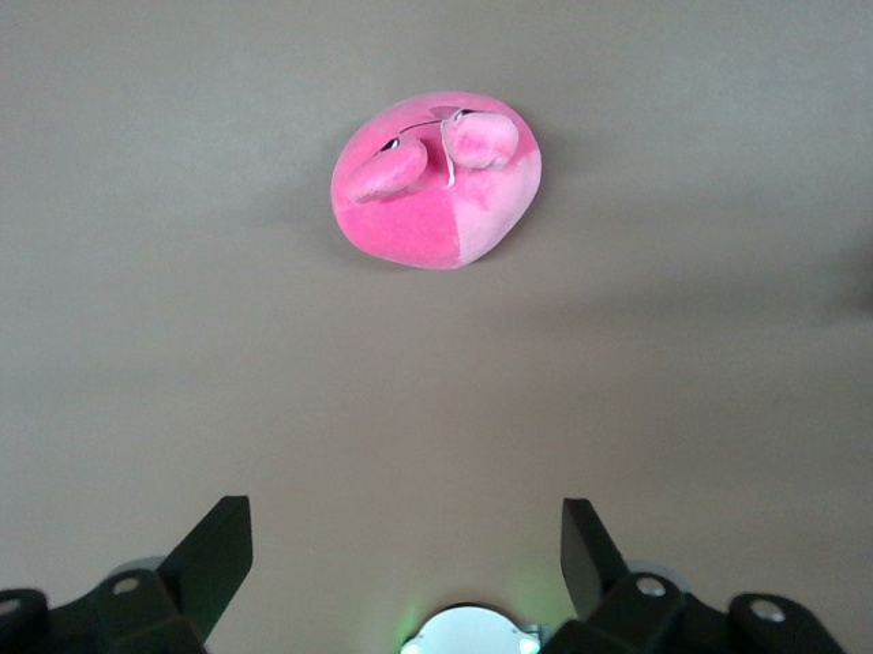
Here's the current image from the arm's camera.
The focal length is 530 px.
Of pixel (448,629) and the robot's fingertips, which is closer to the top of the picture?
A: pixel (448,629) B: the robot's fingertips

B

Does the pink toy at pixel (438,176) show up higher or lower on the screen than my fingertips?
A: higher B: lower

A

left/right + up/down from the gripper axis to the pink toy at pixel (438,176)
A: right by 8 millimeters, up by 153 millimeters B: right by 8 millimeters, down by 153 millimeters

A

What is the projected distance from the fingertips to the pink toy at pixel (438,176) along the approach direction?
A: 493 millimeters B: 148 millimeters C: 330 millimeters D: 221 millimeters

D

